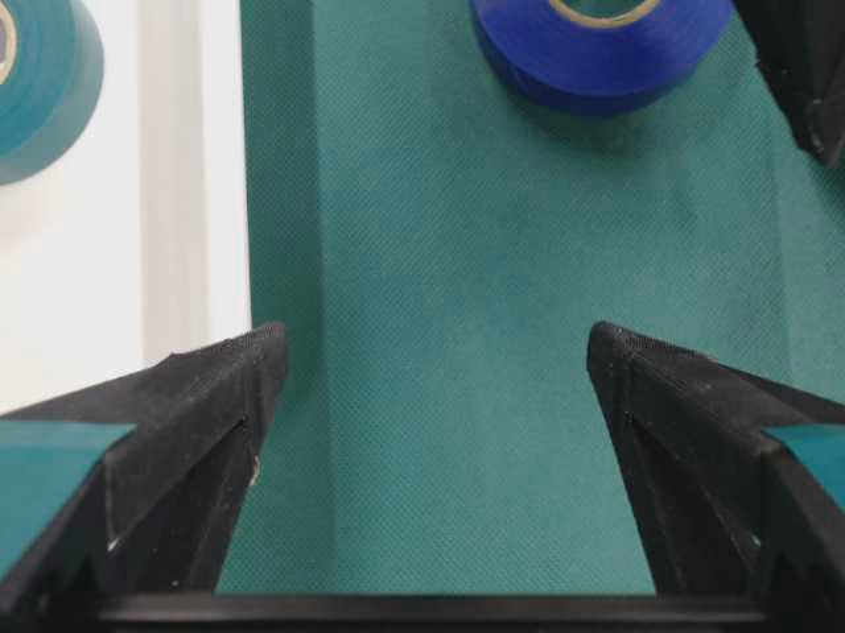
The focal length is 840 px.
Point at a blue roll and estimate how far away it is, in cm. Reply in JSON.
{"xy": [576, 62], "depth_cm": 22.8}
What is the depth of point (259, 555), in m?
0.233
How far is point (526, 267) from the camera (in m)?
0.240
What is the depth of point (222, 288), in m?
0.188
